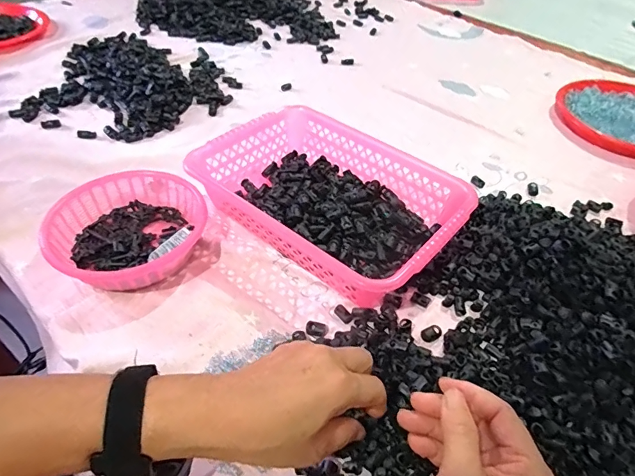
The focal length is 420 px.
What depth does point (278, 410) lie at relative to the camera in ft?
0.884

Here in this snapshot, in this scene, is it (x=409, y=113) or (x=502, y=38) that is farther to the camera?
(x=502, y=38)

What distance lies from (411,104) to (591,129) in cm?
31.5

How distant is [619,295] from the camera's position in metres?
0.399

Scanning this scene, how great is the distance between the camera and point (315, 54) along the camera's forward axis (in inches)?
36.76

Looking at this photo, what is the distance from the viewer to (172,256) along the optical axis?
43.9 centimetres

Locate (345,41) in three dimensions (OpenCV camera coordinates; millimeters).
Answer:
(67, -465, 997)

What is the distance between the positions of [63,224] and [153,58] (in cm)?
46.7

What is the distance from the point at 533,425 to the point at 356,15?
1.080 m

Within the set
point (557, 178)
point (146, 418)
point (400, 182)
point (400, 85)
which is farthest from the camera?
point (400, 85)

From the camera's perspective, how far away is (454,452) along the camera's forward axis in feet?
0.837

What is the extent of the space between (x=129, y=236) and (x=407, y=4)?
1077mm

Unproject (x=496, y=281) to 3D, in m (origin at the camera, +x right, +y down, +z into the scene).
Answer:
(0.197, 0.047, 0.462)

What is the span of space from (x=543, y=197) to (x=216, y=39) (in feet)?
2.525

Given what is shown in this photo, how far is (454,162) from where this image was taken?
671mm

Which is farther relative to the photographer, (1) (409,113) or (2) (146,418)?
(1) (409,113)

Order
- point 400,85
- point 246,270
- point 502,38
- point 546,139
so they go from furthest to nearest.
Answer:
point 502,38
point 400,85
point 546,139
point 246,270

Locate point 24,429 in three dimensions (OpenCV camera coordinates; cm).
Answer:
(-16.9, 11.1, 24.3)

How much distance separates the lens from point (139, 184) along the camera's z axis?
0.537 m

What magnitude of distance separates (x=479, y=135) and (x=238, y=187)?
427 millimetres

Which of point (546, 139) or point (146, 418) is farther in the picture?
point (546, 139)

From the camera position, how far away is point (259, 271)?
485mm

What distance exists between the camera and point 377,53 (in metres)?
0.961
